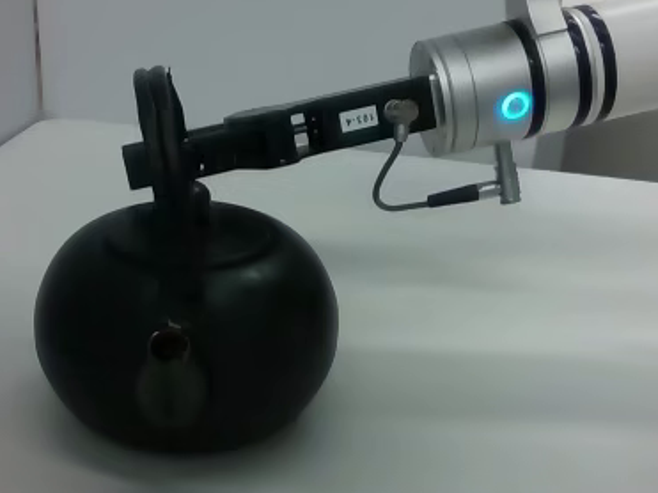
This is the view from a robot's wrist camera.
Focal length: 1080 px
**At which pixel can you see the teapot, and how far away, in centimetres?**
(187, 336), 41 centimetres

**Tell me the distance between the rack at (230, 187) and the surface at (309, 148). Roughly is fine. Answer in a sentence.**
This image doesn't seem to have a rack in it.

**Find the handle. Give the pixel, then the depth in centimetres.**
(153, 100), 42 centimetres

